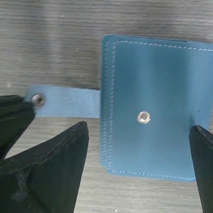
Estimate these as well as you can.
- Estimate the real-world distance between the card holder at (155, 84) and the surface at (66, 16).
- Roughly 8 cm in a straight line.
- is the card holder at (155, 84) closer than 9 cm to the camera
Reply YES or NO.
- NO
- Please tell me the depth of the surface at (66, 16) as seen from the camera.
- Somewhere near 16 cm.
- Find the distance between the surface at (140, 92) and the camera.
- 15 cm or so.
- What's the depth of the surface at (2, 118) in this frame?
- Depth: 12 cm.
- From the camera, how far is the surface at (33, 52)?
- Somewhere near 17 cm.
